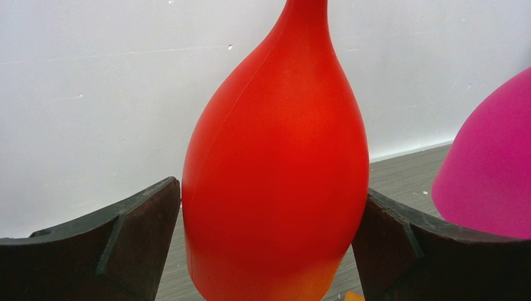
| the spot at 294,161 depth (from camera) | 3in. |
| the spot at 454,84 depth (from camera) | 22in. |
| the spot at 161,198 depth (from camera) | 5in. |
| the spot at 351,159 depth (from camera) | 4in. |
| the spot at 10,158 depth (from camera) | 13in. |
